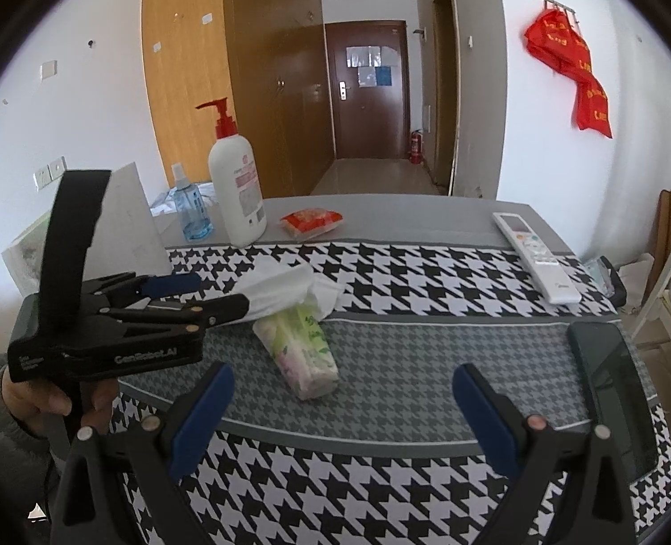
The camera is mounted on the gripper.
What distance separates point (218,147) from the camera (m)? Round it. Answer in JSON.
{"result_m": 0.28}
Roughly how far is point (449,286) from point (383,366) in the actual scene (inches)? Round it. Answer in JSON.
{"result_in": 5}
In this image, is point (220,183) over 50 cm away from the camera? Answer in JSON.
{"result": false}
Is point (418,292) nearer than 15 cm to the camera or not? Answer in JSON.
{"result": false}
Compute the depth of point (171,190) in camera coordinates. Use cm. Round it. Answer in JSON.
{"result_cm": 143}
